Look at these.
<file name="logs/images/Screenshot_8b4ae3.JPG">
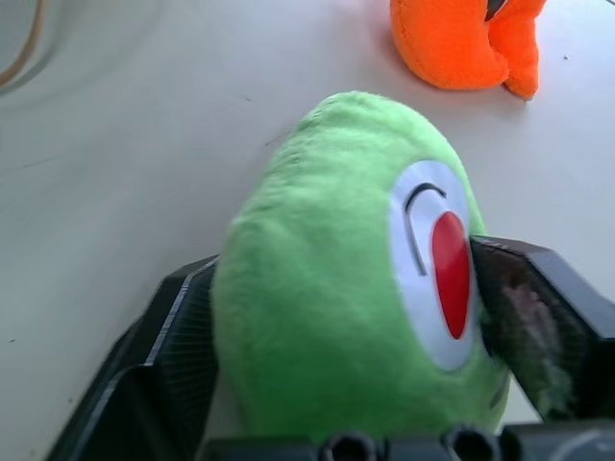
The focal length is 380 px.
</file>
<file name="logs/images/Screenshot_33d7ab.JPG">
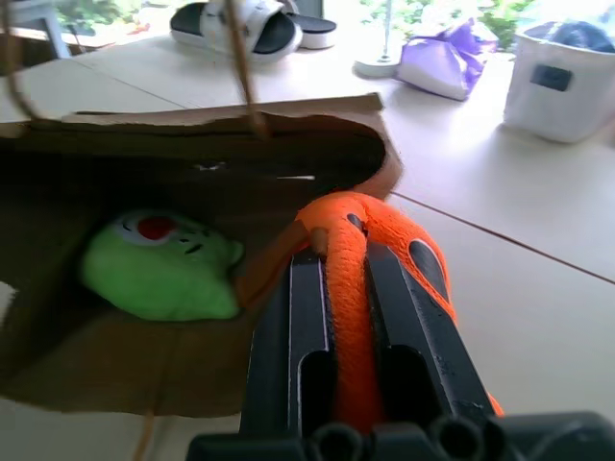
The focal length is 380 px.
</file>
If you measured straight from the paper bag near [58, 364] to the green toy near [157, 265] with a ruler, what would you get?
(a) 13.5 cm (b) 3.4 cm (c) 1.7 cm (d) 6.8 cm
d
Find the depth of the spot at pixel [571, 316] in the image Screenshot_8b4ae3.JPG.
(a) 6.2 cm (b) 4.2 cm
a
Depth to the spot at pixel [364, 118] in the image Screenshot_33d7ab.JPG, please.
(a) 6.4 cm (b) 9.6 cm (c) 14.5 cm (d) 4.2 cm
c
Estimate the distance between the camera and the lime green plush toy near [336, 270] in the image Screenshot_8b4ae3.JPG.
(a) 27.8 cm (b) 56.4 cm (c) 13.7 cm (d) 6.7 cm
d
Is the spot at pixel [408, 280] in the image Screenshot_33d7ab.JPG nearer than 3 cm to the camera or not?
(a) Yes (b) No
b
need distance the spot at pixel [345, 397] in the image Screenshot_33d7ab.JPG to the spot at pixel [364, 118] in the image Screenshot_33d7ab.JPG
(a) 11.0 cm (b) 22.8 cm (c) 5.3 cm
a
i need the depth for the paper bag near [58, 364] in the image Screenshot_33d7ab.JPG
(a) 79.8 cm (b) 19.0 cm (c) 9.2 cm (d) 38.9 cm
b
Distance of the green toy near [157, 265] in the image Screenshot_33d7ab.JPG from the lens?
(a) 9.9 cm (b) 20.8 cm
b
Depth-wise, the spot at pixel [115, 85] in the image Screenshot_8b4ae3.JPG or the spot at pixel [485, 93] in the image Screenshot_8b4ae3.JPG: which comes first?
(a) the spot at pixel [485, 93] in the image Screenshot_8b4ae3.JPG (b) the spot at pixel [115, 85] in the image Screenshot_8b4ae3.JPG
b
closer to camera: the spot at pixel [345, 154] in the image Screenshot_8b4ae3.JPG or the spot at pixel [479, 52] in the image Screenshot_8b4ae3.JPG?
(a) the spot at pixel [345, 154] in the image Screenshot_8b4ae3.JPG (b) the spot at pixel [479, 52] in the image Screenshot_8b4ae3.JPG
a
